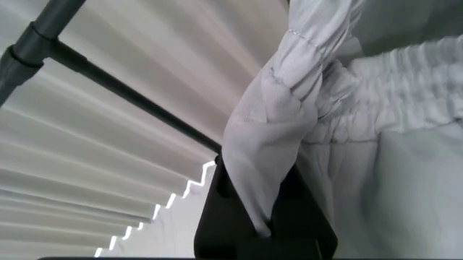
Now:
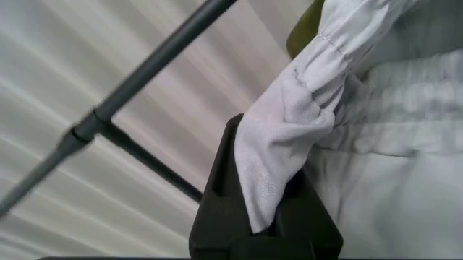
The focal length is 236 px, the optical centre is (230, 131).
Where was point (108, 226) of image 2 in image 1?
[84, 164]
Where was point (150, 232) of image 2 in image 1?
[129, 165]
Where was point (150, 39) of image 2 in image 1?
out of view
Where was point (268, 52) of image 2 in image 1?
out of view
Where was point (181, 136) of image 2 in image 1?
[146, 66]
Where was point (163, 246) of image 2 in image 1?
[143, 177]
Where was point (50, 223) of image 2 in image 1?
[20, 167]
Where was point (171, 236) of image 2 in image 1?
[150, 167]
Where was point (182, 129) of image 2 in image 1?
[147, 58]
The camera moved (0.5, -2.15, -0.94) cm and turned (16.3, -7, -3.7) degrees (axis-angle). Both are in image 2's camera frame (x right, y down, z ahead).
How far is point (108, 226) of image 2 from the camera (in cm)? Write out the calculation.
In image 1: (84, 164)
Lens distortion: small
Corrected for the turn = (84, 164) rotated by (-16.3, 7, 3.7) degrees = (108, 223)
Shift in y = 223 − 226 = -3 px, too small to triangulate
Depth by eye ≈ 119.2 cm
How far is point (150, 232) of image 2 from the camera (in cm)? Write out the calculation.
In image 1: (129, 165)
Lens distortion: small
Corrected for the turn = (129, 165) rotated by (-16.3, 7, 3.7) degrees = (151, 229)
Shift in y = 229 − 232 = -3 px, too small to triangulate
Depth by eye ≈ 126.3 cm
